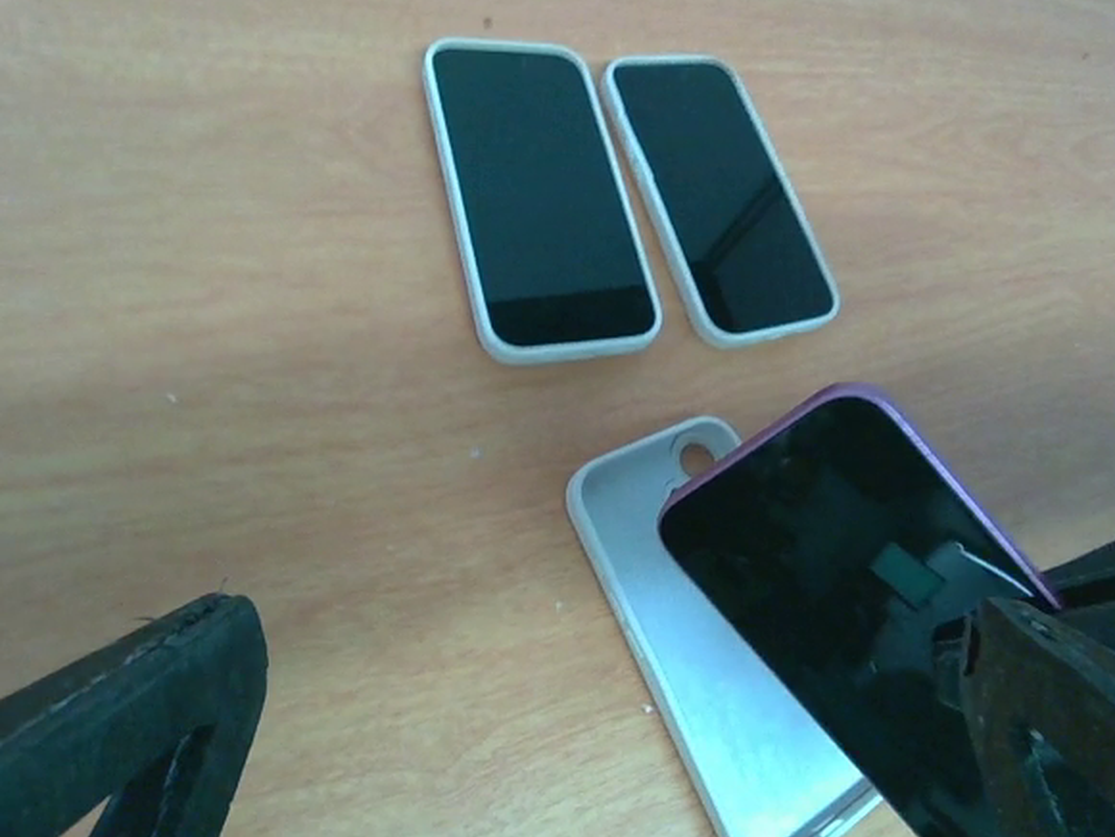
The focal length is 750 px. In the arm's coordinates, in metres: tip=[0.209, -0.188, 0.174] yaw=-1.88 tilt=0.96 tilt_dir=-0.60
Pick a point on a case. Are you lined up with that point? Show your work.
Case: pixel (720, 690)
Where the gripper would land if lowered straight down: (412, 694)
Gap right in the image ≈ 0.108 m
Gap up in the image ≈ 0.005 m
Image right, in the arm's axes = (cos(yaw), sin(yaw)) = (cos(-1.88), sin(-1.88)) = (-0.304, -0.953)
Image up, in the arm's axes = (-sin(yaw), cos(yaw)) = (0.953, -0.304)
Move = gap right × image right + gap up × image up = 0.108 × (-0.304, -0.953) + 0.005 × (0.953, -0.304) = (-0.028, -0.104) m
New position = tip + move = (0.209, -0.188) + (-0.028, -0.104) = (0.181, -0.292) m
Distance to move = √((-0.028)² + (-0.104)²) = 0.108 m
Lined up (within 0.02 m)? 0.108 ≥ 0.02, so no
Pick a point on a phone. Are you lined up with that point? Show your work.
Phone: pixel (845, 574)
Where the gripper would land if lowered straight down: (412, 694)
Gap right in the image ≈ 0.085 m
Gap up in the image ≈ 0.026 m
Image right, in the arm's axes = (cos(yaw), sin(yaw)) = (cos(-1.88), sin(-1.88)) = (-0.304, -0.953)
Image up, in the arm's axes = (-sin(yaw), cos(yaw)) = (0.953, -0.304)
Move = gap right × image right + gap up × image up = 0.085 × (-0.304, -0.953) + 0.026 × (0.953, -0.304) = (-0.001, -0.089) m
New position = tip + move = (0.209, -0.188) + (-0.001, -0.089) = (0.208, -0.277) m
Distance to move = √((-0.001)² + (-0.089)²) = 0.089 m
Lined up (within 0.02 m)? 0.089 ≥ 0.02, so no
